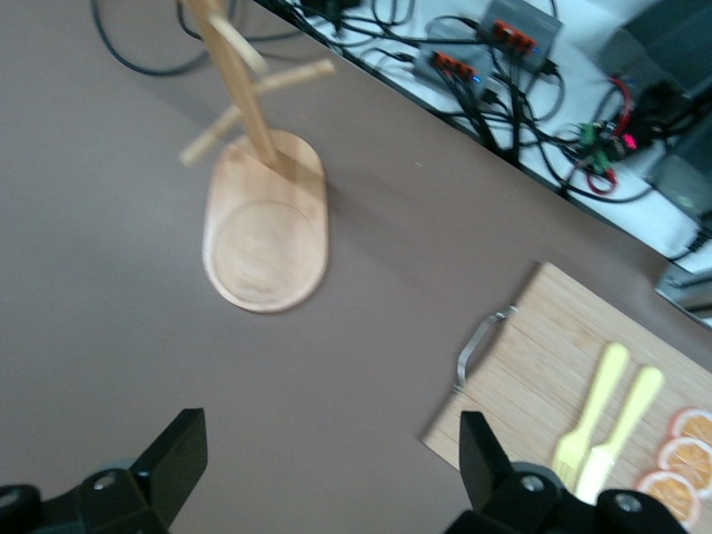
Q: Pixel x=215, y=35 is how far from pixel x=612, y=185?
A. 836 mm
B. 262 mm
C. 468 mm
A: C.
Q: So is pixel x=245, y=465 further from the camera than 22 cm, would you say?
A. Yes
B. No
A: A.
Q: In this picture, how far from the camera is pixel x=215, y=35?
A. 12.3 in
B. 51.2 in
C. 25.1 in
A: A.
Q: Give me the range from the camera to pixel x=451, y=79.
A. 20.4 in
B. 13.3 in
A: A.
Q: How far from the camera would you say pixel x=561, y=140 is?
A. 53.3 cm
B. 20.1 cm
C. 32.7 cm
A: A.
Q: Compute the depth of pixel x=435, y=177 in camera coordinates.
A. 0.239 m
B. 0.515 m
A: B.
